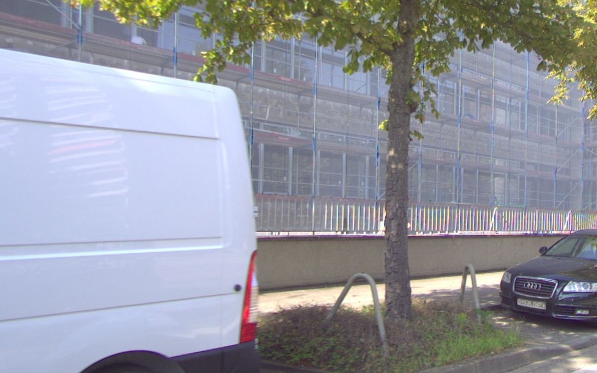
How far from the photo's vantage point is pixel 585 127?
1182 inches

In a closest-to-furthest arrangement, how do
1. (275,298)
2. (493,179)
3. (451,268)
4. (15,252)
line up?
(15,252) < (275,298) < (451,268) < (493,179)

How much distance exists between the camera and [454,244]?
12.3m

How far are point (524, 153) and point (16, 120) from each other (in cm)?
3035

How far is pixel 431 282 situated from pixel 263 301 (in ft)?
13.3

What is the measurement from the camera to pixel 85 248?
3.09 m

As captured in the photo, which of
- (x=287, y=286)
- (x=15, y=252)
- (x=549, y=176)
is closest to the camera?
(x=15, y=252)

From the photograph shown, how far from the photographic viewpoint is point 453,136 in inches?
927

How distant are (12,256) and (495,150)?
28.0m

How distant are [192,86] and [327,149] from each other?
16092 millimetres

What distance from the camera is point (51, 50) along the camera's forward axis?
3.62 m

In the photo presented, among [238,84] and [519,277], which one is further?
[519,277]

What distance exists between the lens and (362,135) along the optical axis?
885 inches

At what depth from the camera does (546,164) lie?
27.9 m

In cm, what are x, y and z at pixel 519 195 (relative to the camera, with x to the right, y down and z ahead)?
(1152, 41, 2637)

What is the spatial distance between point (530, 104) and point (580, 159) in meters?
7.98

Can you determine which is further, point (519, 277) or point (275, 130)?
point (275, 130)

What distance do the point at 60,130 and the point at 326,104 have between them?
18874mm

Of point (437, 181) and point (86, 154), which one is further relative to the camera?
point (437, 181)

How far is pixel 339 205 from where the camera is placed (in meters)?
10.5

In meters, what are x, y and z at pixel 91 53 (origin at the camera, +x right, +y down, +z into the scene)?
(-1.23, -0.77, 3.41)

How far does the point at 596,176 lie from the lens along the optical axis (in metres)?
29.7

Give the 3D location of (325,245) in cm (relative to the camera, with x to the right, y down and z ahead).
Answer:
(54, 109, 1017)
